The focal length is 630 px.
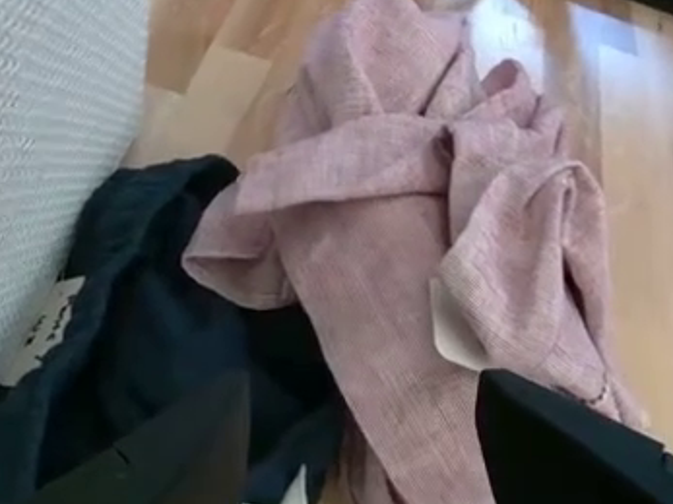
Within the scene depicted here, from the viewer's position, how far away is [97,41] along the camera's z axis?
234 millimetres

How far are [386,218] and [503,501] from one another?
0.146m

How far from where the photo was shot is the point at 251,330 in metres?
0.259

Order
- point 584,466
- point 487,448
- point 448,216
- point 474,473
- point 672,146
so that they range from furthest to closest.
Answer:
1. point 672,146
2. point 448,216
3. point 474,473
4. point 487,448
5. point 584,466

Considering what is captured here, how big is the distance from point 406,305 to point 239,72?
0.808 feet

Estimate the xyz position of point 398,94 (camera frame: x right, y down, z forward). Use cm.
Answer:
(2.6, -6.8, 28.0)

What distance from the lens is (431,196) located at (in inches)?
9.27

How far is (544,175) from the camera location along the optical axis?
0.216 metres

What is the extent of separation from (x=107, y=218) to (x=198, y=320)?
6.4 centimetres

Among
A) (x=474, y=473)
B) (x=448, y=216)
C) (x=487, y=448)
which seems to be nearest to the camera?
(x=487, y=448)

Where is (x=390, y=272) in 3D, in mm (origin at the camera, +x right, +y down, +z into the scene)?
(18, 7, 218)

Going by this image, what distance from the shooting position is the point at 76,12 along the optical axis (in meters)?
0.207

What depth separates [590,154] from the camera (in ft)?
1.437

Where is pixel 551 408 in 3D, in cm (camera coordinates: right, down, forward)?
(2.9, 2.1, 8.5)

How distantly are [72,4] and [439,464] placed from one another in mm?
185

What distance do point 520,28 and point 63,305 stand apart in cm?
40.6

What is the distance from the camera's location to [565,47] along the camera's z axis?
50.5 cm

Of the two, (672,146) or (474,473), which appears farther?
(672,146)

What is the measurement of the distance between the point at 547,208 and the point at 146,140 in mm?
231

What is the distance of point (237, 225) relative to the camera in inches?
10.32

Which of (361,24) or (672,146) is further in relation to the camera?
(672,146)

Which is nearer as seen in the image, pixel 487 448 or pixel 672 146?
pixel 487 448

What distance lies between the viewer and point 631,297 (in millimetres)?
372
